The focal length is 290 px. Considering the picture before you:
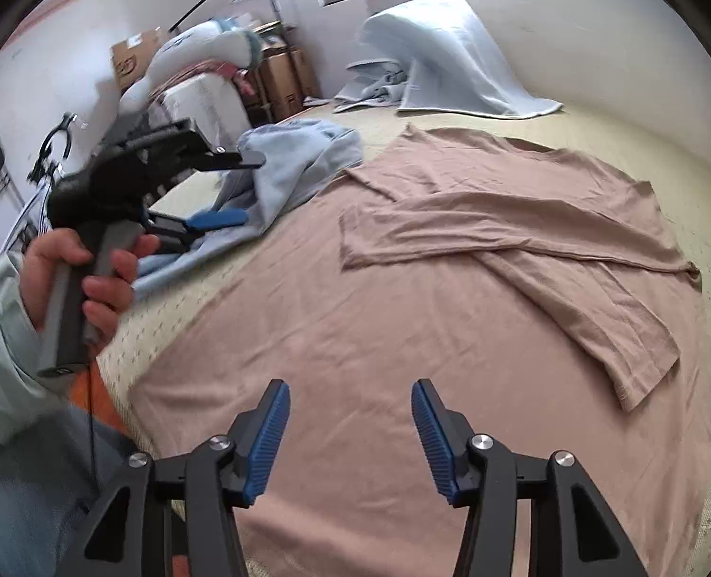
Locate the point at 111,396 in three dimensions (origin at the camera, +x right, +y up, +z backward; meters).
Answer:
(-0.292, -0.123, -0.239)

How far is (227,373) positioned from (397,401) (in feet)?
0.48

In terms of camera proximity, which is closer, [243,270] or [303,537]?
[303,537]

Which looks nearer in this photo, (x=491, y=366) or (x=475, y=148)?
(x=491, y=366)

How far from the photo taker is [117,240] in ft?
0.53

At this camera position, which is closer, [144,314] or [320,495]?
[320,495]

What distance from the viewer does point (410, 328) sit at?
0.737ft

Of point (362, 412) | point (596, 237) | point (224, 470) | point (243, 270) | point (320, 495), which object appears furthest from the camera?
point (243, 270)

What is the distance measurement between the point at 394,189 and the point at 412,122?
376mm

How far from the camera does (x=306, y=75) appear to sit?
49.63 inches

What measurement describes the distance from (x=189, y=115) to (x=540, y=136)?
1201 mm

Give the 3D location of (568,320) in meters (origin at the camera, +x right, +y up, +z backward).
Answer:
(0.169, -0.022, -0.186)

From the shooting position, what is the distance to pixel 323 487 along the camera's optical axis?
0.15 metres

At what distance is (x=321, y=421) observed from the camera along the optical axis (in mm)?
186

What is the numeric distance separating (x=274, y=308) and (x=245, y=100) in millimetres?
1331

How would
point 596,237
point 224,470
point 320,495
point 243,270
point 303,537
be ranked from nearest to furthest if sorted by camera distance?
point 224,470, point 303,537, point 320,495, point 596,237, point 243,270

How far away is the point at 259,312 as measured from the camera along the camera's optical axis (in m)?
0.27

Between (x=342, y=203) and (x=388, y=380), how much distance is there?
0.846 ft

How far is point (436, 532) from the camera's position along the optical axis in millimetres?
119

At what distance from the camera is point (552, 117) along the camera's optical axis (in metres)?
0.59

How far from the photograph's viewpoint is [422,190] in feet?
1.19

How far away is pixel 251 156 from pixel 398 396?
0.697 feet

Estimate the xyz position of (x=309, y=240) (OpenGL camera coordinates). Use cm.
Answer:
(-5.4, 5.7, -33.9)
